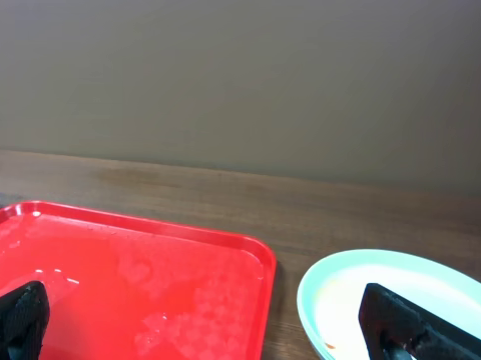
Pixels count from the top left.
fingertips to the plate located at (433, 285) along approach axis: 193 mm
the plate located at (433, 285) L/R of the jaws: right
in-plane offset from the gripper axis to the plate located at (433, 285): 241 mm to the right and 173 mm down
